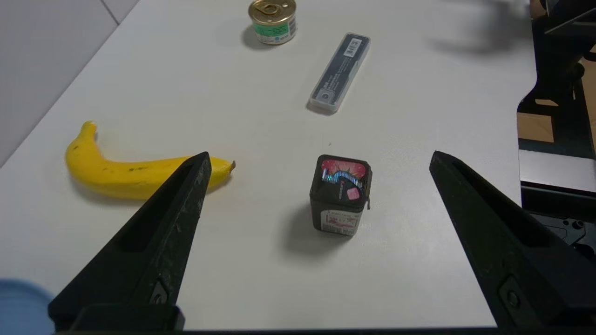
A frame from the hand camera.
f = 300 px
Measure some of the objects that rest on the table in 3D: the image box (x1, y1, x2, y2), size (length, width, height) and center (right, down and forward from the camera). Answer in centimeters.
- small tin can: [310, 155, 372, 236]; [4.2, 4.2, 8.1]; [3.6, 3.1, 26.1] cm

